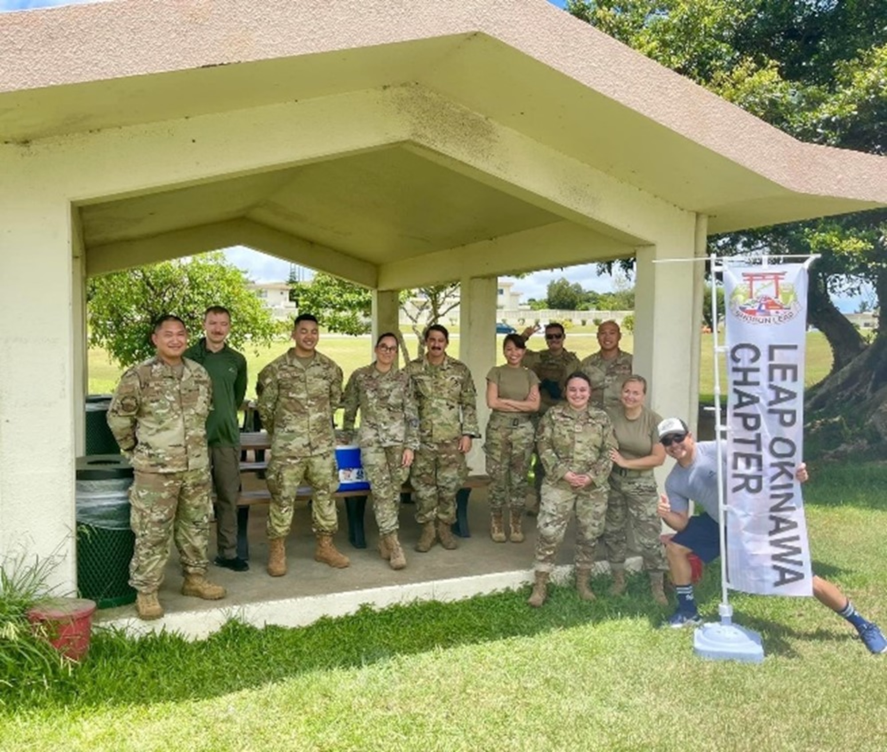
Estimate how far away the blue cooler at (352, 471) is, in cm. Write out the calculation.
Opposite edges: (352, 445), (352, 490)
Real size: about 37.5 cm
Size in pixels = 490 - 445 = 45 px
Focal length: about 850 px
Distance from the camera = focal length * real size / size in pixels = 850 * 37.5 / 45 = 708.3 cm
